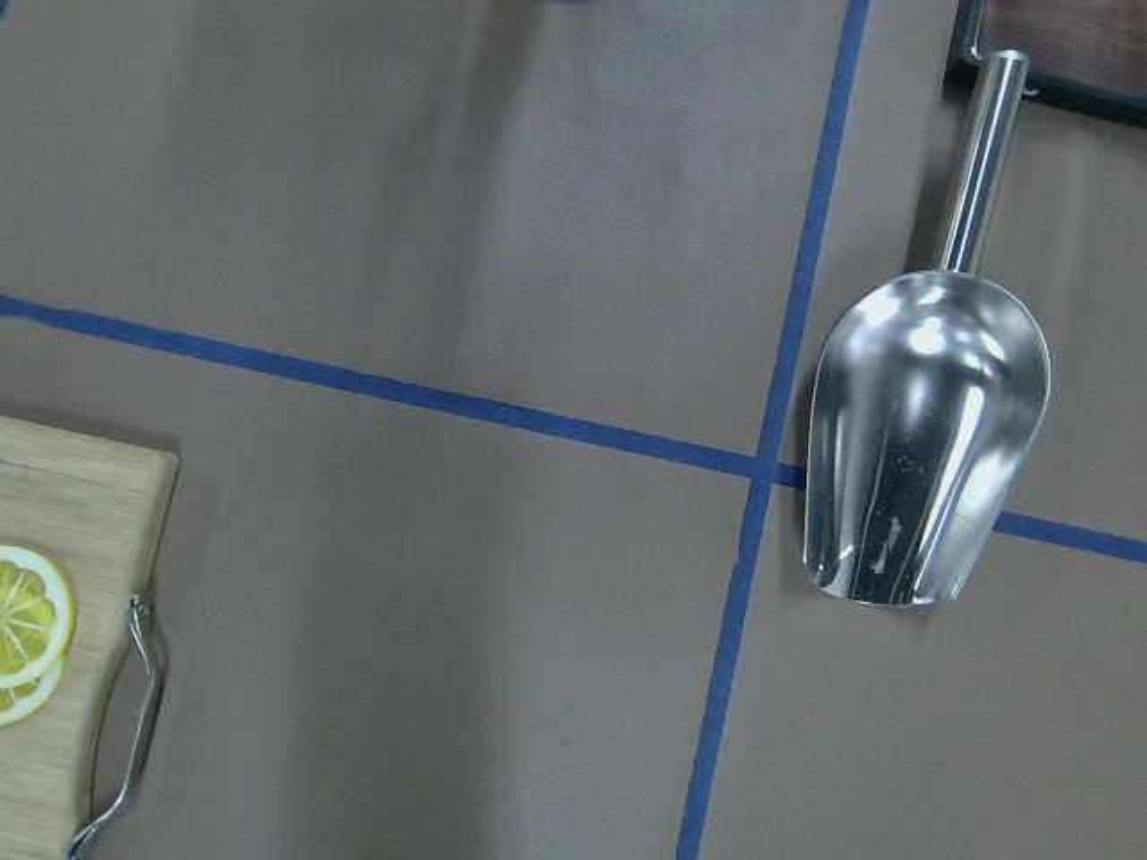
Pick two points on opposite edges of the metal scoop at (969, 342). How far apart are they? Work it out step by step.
True span ≈ 8.3 cm
Edges: (866, 295), (1050, 379)
Apparent span = √((1050 − 866)² + (379 − 295)²) = 202 px
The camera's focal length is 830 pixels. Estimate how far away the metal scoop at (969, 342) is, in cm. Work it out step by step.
Distance from the camera = focal length × true span ÷ apparent span = 830 × 8.3 ÷ 202 = 34.1 cm
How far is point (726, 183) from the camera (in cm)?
39.1
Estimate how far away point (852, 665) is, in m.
0.377
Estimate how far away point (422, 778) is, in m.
0.369
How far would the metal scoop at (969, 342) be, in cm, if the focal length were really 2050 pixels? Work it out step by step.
Distance from the camera = focal length × true span ÷ apparent span = 2050 × 8.3 ÷ 202 = 84.2 cm
